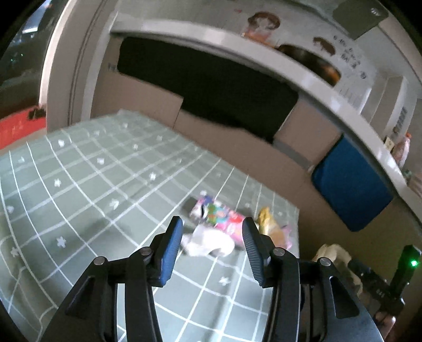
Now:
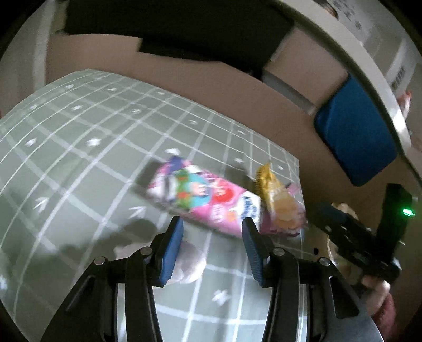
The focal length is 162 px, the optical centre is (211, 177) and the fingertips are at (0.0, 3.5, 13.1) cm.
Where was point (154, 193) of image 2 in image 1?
[195, 213]
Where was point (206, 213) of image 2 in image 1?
[224, 227]
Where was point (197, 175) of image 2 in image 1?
[220, 207]
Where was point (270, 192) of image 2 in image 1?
[265, 227]
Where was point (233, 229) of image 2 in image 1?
[238, 240]
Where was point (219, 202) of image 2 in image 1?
[233, 222]
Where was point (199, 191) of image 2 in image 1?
[221, 215]
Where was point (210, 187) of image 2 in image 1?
[228, 214]
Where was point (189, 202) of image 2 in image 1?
[215, 220]
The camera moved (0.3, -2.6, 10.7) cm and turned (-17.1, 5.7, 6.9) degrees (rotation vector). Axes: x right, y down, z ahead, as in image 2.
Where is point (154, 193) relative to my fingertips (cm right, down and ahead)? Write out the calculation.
Match in image 1: (195, 213)
Lens distortion: too large to triangulate
Depth ≈ 13.4 cm
Right of the camera ≈ -4.9 cm
Down from the camera ≈ 1.4 cm
From the fingertips = (right, down, depth) − fingertips = (-4.9, 1.4, 13.4) − (0.0, 3.5, 13.1) = (-4.9, -2.1, 0.3) cm
Between the fingers? no
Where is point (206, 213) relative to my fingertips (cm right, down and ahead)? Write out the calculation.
Match in image 1: (224, 227)
Lens distortion: too large to triangulate
Depth ≈ 13.8 cm
Right of the camera = (x − centre x) × depth ÷ focal length = (206 − 211) × 13.8 ÷ 162 = -0.4 cm
Down from the camera = (y − centre y) × depth ÷ focal length = (213 − 177) × 13.8 ÷ 162 = 3.1 cm
From the fingertips = (right, down, depth) − fingertips = (-0.4, 3.1, 13.8) − (0.0, 3.5, 13.1) = (-0.4, -0.4, 0.7) cm
Between the fingers? maybe
